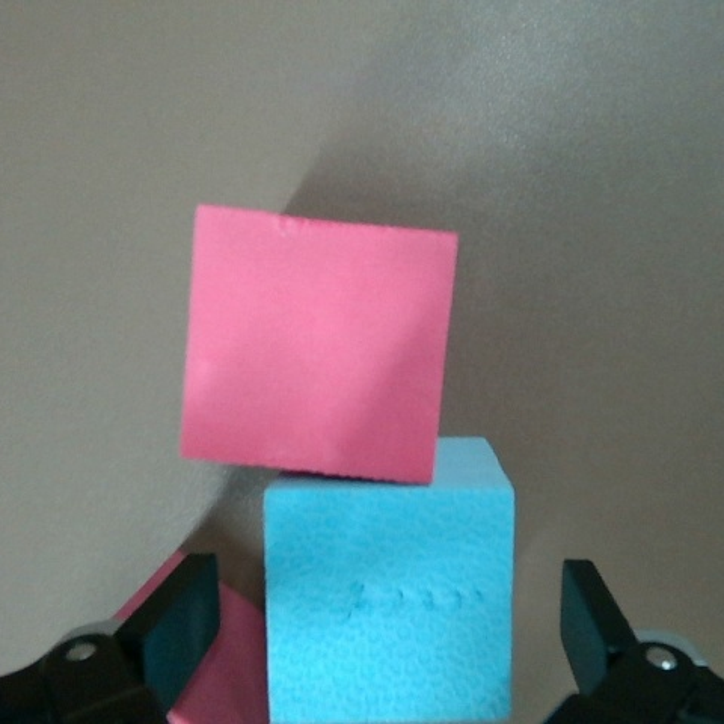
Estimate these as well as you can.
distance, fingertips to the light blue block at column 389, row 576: 3 cm
